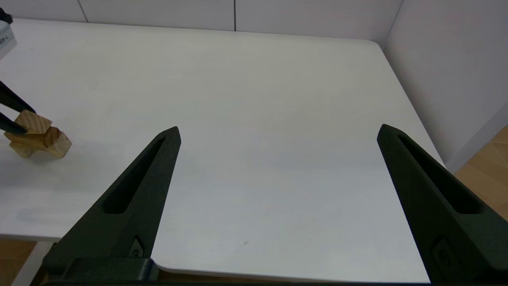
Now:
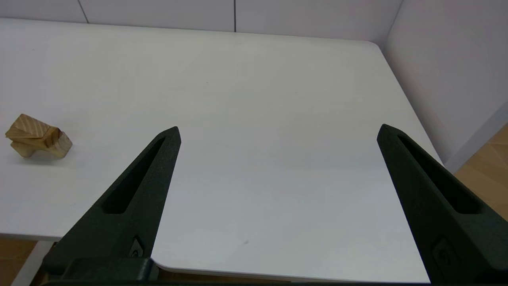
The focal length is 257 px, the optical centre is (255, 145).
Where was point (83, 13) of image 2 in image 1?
[82, 12]
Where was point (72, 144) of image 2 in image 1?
[71, 144]
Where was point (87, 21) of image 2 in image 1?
[86, 20]
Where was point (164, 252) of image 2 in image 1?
[164, 253]
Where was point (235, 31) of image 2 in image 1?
[235, 30]
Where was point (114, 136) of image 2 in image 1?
[114, 136]
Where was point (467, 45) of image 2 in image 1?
[468, 44]
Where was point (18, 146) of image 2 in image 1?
[17, 146]
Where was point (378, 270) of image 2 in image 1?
[379, 271]
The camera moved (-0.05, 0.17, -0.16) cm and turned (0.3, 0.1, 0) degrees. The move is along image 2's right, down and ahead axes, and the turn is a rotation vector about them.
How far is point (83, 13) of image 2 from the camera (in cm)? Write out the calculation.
Same point in image 1: (82, 12)
Lens distortion: small
With the camera's turn undone = (82, 12) rotated by (-0.3, -0.1, 0) degrees = (82, 14)
Disparity in x = 82 − 83 = -1 px, too small to triangulate
Depth ≈ 66.1 cm
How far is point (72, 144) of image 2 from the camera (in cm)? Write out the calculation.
Same point in image 1: (71, 144)
Lens distortion: small
With the camera's turn undone = (71, 144) rotated by (-0.3, -0.1, 0) degrees = (70, 145)
Disparity in x = 70 − 72 = -2 px, too small to triangulate
Depth ≈ 37.3 cm
